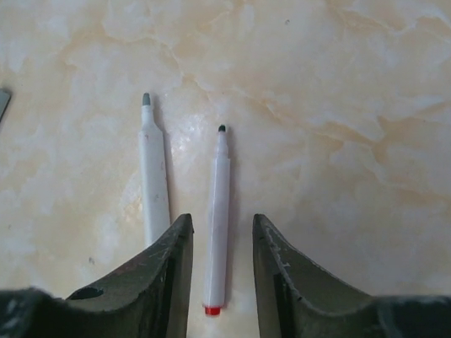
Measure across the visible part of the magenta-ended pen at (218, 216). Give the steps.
Physical size: about 8.7 cm
Edges: (213, 315), (223, 125)
Apparent size = sqrt((223 - 213)^2 + (315 - 125)^2) = 190 px
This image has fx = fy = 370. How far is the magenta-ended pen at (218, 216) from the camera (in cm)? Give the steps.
Distance from the camera = focal length * physical size / apparent size = 370 * 8.7 / 190 = 16.9 cm
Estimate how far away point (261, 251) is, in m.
0.107
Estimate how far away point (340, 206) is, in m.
0.153
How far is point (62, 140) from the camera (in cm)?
20.6
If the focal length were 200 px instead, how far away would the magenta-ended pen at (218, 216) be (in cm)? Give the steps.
Distance from the camera = focal length * physical size / apparent size = 200 * 8.7 / 190 = 9.2 cm
